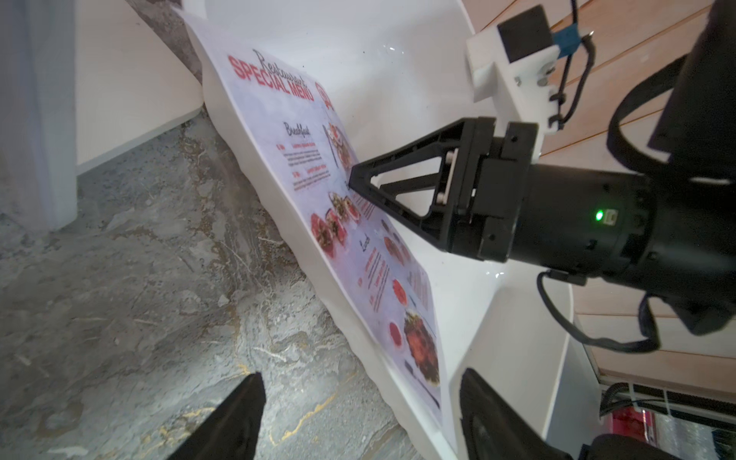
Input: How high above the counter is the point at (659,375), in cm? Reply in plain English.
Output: It's 7.8cm up.
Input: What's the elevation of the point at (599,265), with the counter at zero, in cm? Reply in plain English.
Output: Its height is 13.5cm.
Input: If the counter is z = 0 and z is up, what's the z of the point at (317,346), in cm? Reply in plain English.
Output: Its height is 0.0cm.
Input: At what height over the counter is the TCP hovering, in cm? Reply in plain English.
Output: I'd estimate 9.0cm.
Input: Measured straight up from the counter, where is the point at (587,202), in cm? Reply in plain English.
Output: It's 13.7cm up.
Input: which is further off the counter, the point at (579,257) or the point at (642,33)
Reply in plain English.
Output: It's the point at (642,33).
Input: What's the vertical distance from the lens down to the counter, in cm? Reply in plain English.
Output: The camera is at 17.4cm.
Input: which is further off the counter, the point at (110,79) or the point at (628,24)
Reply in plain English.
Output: The point at (628,24) is higher.
